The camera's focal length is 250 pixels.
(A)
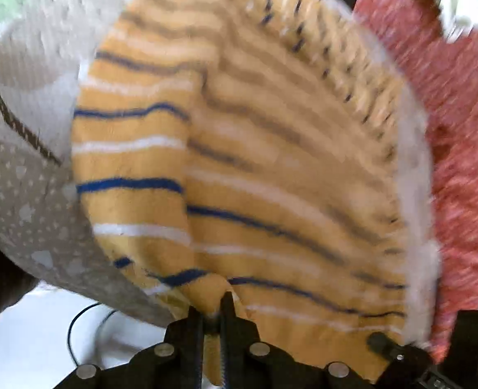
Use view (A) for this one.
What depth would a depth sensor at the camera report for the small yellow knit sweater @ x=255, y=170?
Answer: 184 mm
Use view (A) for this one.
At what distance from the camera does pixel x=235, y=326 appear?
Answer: 85 mm
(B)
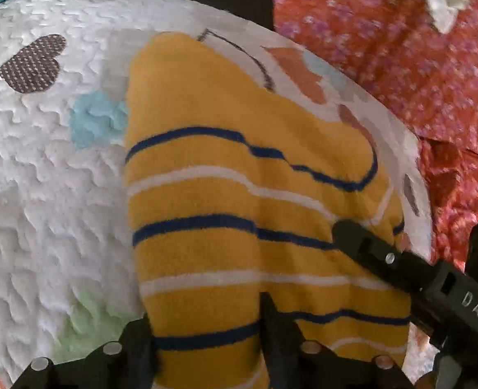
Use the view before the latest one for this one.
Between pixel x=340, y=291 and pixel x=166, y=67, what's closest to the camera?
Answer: Pixel x=166, y=67
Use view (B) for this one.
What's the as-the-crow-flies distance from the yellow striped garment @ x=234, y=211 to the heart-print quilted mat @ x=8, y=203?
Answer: 153 mm
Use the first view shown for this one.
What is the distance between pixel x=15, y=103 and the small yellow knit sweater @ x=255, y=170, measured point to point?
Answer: 173 mm
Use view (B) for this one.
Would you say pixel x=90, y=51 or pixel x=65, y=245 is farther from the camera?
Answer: Pixel x=90, y=51
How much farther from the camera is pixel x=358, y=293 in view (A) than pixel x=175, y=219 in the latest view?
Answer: 137 mm
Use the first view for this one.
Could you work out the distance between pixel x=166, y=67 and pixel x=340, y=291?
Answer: 244 mm
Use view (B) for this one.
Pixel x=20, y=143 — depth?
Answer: 134 mm
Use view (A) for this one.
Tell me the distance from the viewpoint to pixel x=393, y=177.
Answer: 356 mm
